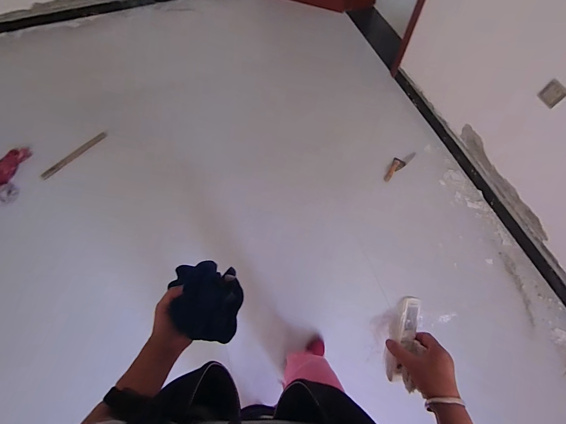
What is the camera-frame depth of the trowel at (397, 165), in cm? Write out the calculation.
Opposite edges: (383, 180), (414, 152)
Real size across the line of sight ~ 26.3 cm
Apparent size = sqrt((414 - 383)**2 + (180 - 152)**2) = 42 px
Focal length ~ 280 px
Distance = focal length * real size / apparent size = 280 * 26.3 / 42 = 175.3 cm
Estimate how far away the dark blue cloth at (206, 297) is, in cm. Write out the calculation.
Opposite edges: (207, 260), (207, 341)
Real size across the line of sight ~ 13.9 cm
Apparent size = 341 - 260 = 81 px
Distance = focal length * real size / apparent size = 280 * 13.9 / 81 = 48.0 cm
